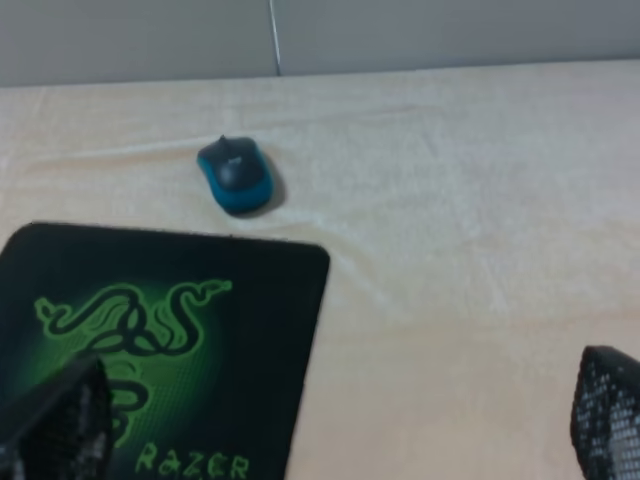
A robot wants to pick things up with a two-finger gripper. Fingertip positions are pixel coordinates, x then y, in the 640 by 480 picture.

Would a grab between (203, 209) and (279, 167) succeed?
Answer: Yes

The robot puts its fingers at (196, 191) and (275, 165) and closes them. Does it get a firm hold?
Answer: Yes

